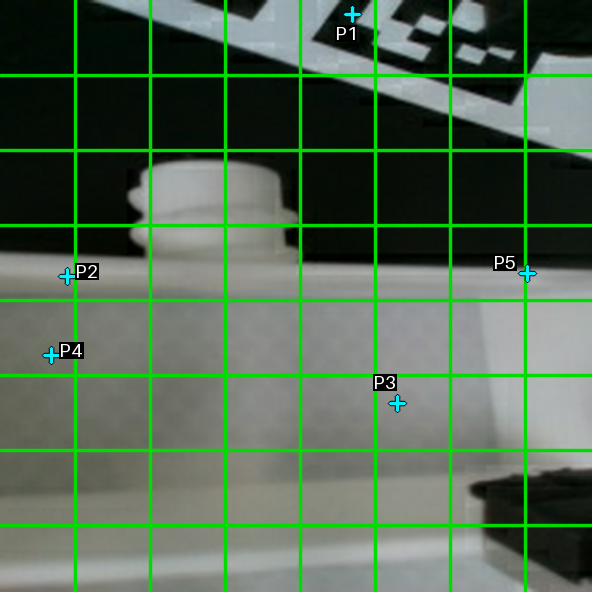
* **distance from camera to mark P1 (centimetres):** 15.5
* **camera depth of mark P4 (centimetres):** 12.6
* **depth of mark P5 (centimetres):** 10.4
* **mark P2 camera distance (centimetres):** 9.2
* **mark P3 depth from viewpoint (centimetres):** 14.0
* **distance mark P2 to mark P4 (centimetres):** 4.3
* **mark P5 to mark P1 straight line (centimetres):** 11.2
